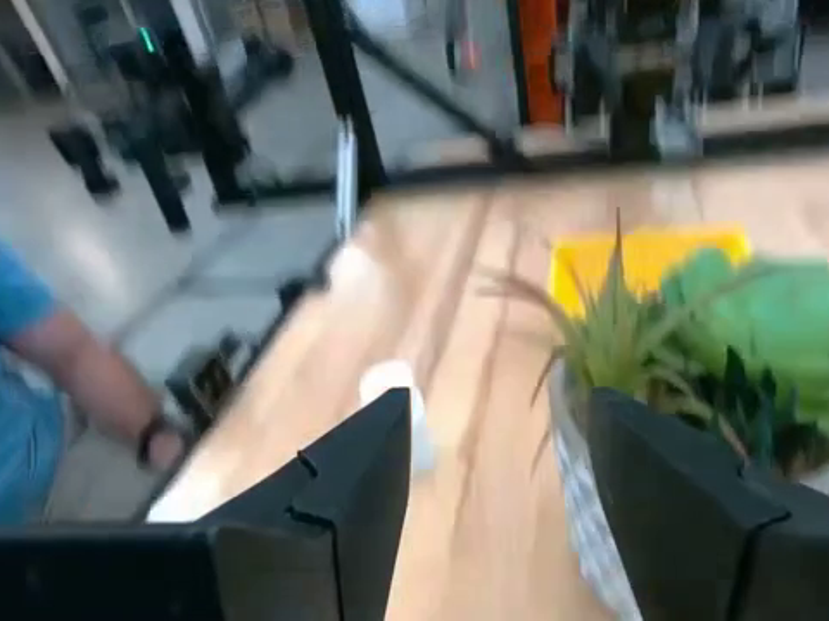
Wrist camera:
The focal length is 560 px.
The gripper's remaining advance to be level with the bright yellow shallow plastic basket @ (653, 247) is 36 centimeters.
The left-right offset of the bright yellow shallow plastic basket with respect to the end effector is 16 centimeters to the right.
